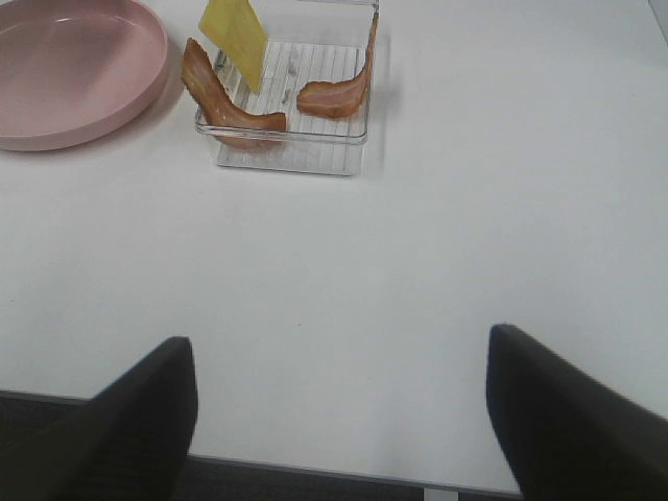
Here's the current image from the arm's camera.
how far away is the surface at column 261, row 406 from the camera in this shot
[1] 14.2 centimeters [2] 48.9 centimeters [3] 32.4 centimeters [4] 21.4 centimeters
[3]
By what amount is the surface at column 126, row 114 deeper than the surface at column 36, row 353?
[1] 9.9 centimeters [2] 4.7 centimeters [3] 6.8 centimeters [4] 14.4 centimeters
[1]
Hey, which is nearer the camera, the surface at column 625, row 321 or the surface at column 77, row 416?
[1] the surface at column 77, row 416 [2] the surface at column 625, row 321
[1]
